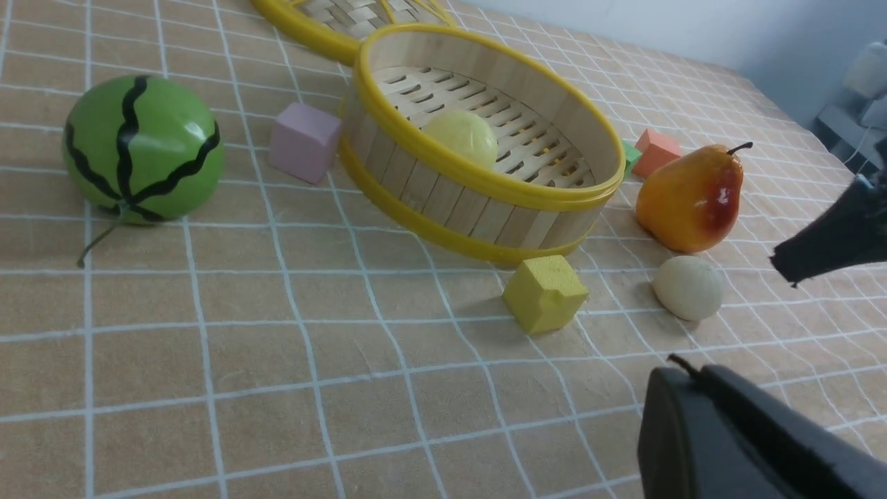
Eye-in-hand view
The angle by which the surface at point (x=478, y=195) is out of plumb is 3 deg.
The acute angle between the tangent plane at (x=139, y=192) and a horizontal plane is 80 deg.
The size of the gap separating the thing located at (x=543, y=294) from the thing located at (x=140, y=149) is 184 mm.
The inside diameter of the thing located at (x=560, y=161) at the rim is 211 mm.
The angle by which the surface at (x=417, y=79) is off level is 5 deg.
